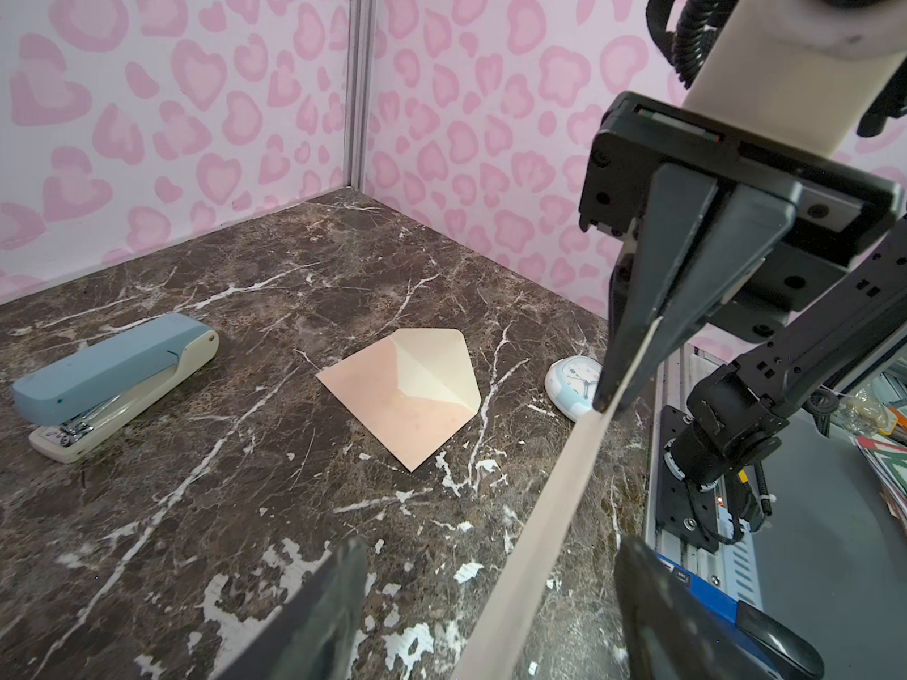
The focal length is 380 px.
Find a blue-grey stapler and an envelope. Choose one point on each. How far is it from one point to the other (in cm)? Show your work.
Blue-grey stapler: at (82, 395), depth ≈ 30.4 cm
Envelope: at (407, 386), depth ≈ 47.3 cm
Gap across the image ≈ 22.4 cm
Depth gap = 47.3 - 30.4 = 16.9 cm
Total distance = sqrt(gap across the image^2 + depth gap^2) = sqrt(22.4^2 + 16.9^2) = 28.1 cm
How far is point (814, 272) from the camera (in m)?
0.143
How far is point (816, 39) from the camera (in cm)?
8.8
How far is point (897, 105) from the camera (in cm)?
16.6
